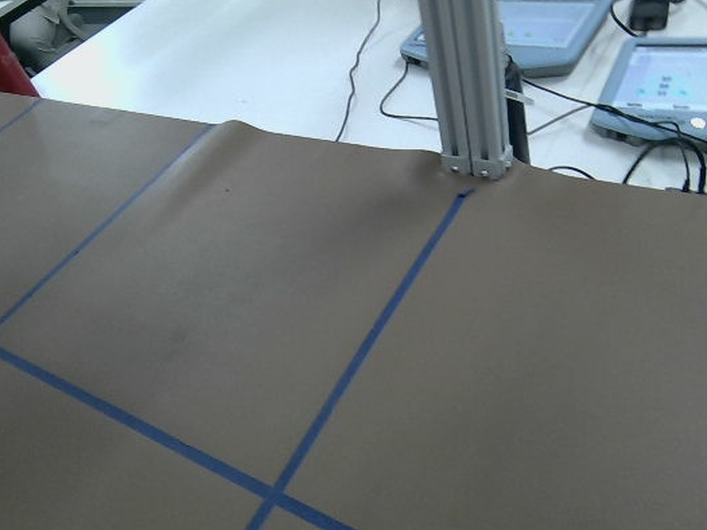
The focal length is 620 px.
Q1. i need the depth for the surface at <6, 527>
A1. About 19in from the camera.

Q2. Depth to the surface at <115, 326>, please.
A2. I'd say 24in.

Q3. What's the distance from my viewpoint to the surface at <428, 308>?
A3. The depth is 21in.

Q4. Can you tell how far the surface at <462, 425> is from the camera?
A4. Somewhere near 18in.

